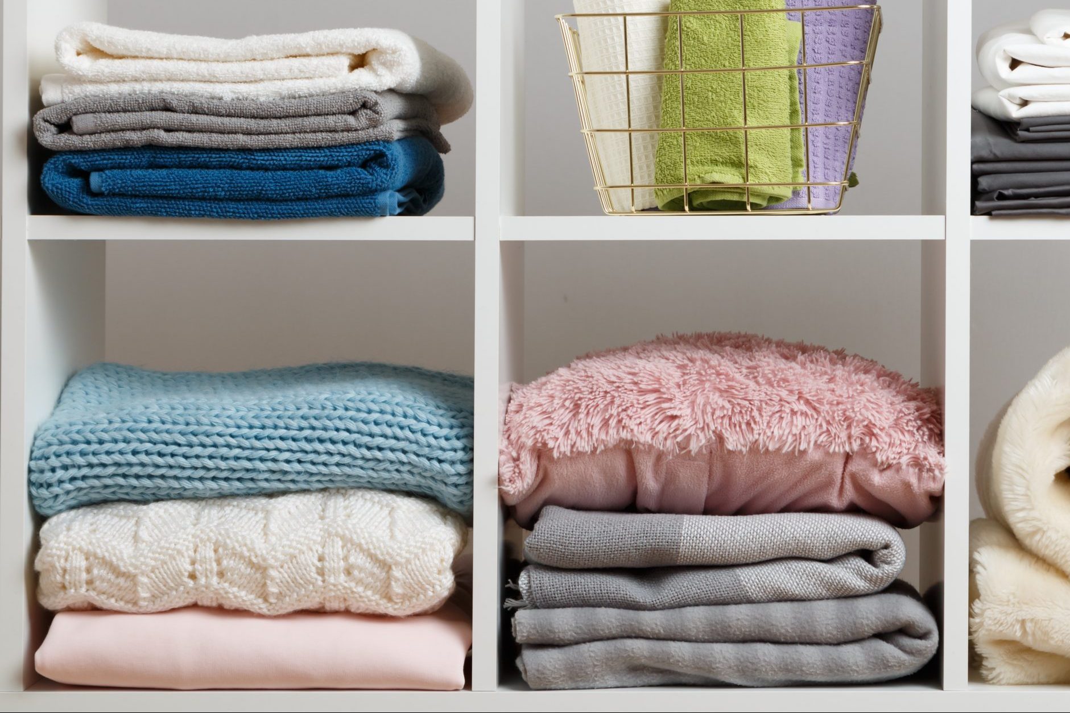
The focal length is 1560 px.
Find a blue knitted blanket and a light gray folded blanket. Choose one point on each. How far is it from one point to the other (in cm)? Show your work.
Blue knitted blanket: at (255, 433), depth ≈ 118.3 cm
Light gray folded blanket: at (730, 643), depth ≈ 117.0 cm
Gap in the image plane ≈ 39.1 cm
Depth gap = 118.3 - 117.0 = 1.3 cm
Straight-line distance = sqrt(gap in the image plane^2 + depth gap^2) = sqrt(39.1^2 + 1.3^2) = 39.1 cm
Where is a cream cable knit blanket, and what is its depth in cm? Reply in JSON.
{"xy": [252, 554], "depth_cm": 116.5}
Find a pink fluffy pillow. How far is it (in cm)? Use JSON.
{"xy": [723, 432], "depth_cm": 116.2}
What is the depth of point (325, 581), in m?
1.163
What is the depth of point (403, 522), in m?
1.175
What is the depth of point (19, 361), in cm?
118.5
